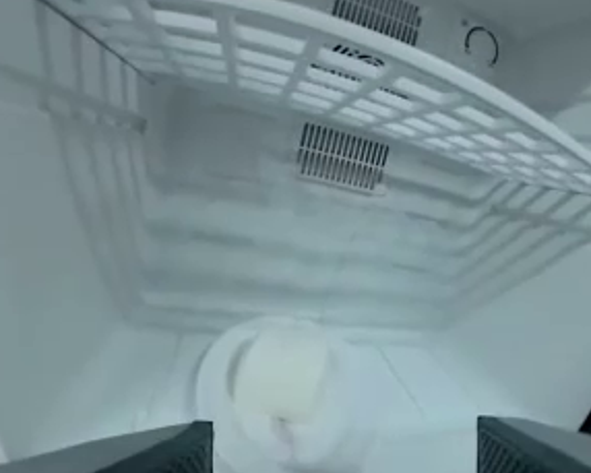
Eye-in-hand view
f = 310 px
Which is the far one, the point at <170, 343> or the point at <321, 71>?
point at <170, 343>

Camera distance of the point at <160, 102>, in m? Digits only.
0.258

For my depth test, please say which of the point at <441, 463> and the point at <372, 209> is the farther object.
point at <372, 209>

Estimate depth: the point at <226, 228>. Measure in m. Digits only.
0.300

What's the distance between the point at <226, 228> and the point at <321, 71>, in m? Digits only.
0.184

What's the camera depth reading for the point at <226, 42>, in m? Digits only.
0.135

